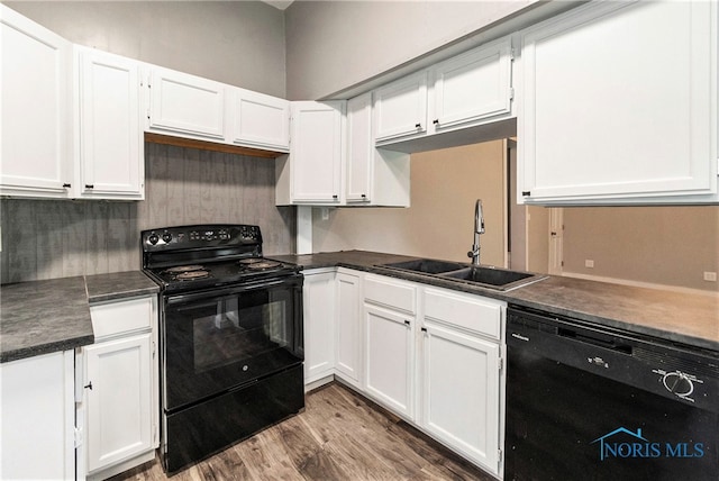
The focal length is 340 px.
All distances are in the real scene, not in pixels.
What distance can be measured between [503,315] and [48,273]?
2423 mm

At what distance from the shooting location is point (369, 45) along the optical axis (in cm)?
221

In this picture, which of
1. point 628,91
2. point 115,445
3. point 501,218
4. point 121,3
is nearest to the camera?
point 628,91

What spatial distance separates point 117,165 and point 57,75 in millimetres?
456

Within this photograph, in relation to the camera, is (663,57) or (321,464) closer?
(663,57)

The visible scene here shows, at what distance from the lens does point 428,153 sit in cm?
369

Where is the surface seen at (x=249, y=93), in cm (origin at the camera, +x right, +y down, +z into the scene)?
(-76, -102, 234)

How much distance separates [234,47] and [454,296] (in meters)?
2.48

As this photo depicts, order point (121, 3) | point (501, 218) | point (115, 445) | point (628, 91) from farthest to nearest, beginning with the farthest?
point (501, 218) → point (121, 3) → point (115, 445) → point (628, 91)

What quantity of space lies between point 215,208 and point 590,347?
2397 millimetres

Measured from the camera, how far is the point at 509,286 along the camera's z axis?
1.61 metres

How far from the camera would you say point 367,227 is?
3342 mm

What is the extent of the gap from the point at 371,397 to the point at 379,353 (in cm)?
33

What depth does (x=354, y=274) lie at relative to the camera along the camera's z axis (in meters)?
2.32

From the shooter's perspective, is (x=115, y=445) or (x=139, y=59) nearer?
(x=115, y=445)

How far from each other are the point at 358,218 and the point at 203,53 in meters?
1.83

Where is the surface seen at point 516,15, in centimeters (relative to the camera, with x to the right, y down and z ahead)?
(68, -98, 145)

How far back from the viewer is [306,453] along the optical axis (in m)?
1.84

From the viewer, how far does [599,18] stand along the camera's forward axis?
1333 millimetres

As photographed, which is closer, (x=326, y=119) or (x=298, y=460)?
(x=298, y=460)

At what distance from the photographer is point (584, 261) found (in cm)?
556

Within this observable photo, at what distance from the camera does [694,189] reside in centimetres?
116

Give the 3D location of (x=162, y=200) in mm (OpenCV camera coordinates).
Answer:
(-1336, -270, 2271)
